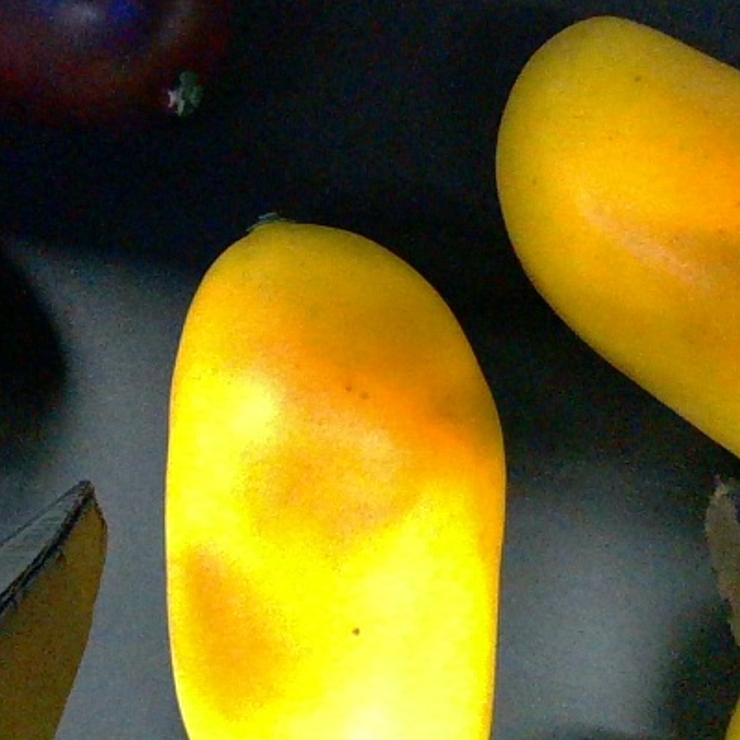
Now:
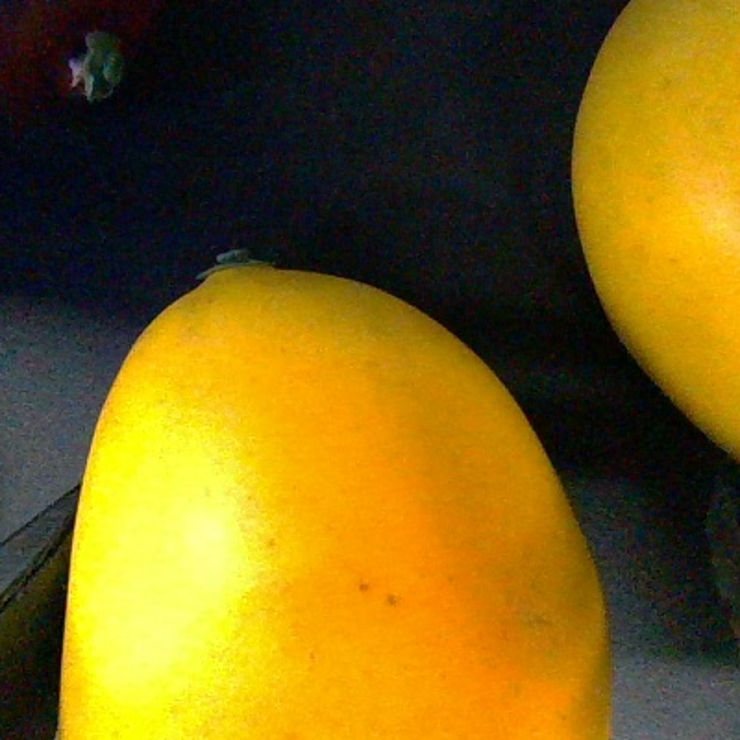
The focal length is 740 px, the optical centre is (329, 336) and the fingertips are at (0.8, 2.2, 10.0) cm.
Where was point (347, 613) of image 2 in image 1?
[339, 401]
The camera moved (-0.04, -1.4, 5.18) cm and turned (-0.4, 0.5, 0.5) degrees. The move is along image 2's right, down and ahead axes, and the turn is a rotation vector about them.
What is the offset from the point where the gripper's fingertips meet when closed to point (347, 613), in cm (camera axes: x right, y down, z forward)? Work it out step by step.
In image 1: (339, 401)
Lens distortion: small
With the camera's turn undone = (339, 401) rotated by (0.4, -0.5, -0.5) degrees = (333, 396)
Shift in y = 396 - 613 = -217 px
Pixels from centre = 396 - 336 = 60 px
Depth = (focal length * move down - pixels from centre * move ahead) / shift = (740 * (-1.4) - 60 * 5.18) / (-217) = (-1036 - 310.8) / (-217) = -1346.8 / (-217) = 6.2 cm
Right of the camera = (x - centre x) * depth / focal length = (347 - 329) * 6.2 / 740 = 0.2 cm
Down from the camera = (y - centre y) * depth / focal length = (613 - 336) * 6.2 / 740 = 2.3 cm
From the fingertips = (right, down, depth) - fingertips = (0.2, 2.3, 6.2) - (0.8, 2.2, 10.0) = (-0.6, 0.1, -3.8) cm
Would closing now pinch that exact spot? no
